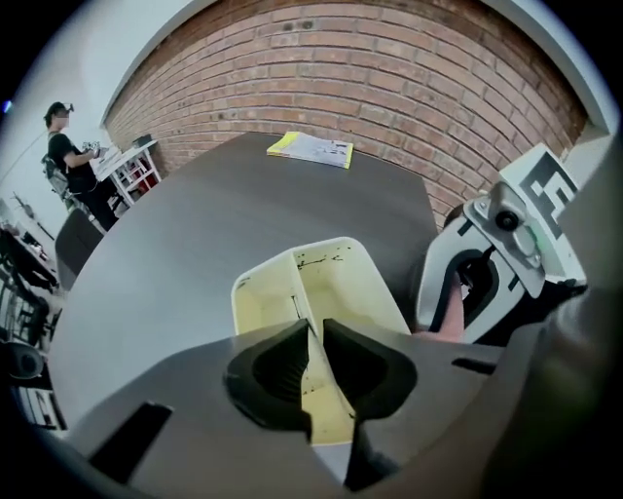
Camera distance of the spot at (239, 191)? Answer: ~31 cm
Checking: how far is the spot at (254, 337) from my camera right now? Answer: ~7 cm
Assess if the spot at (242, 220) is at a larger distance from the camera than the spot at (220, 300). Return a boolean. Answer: true
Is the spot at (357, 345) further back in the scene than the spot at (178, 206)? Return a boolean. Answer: false
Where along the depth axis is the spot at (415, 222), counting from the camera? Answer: ~29 cm
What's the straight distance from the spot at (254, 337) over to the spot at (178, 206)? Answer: ~39 cm
